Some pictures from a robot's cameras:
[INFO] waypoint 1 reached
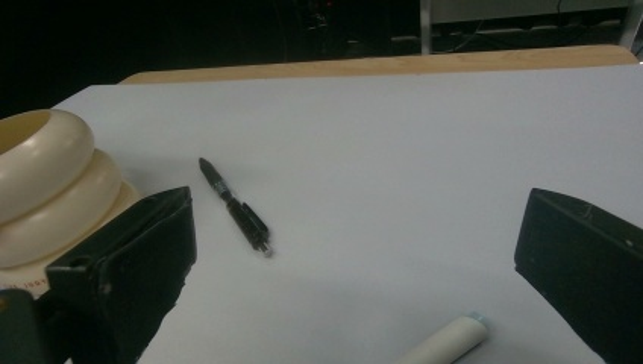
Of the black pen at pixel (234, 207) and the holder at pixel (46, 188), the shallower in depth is the holder.
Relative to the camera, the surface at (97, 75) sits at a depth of 881 mm.
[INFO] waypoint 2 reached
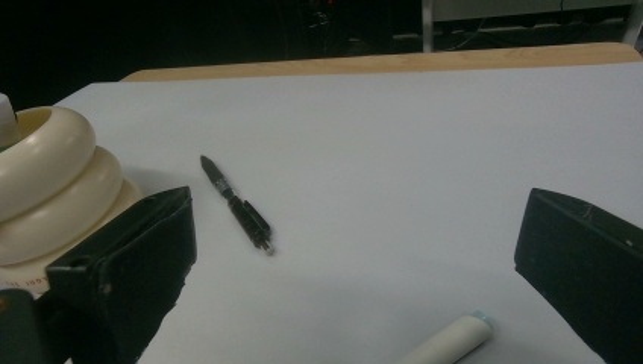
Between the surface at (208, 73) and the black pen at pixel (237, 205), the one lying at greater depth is the surface at (208, 73).
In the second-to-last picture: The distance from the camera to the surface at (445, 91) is 322 mm.
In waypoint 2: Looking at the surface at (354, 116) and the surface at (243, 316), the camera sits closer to the surface at (243, 316).
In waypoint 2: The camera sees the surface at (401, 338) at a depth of 157 mm.
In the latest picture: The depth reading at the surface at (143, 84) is 544 mm.
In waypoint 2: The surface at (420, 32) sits 1714 mm from the camera.
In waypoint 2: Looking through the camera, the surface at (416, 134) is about 276 mm away.
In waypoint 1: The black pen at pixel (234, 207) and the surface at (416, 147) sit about 150 mm from each other.
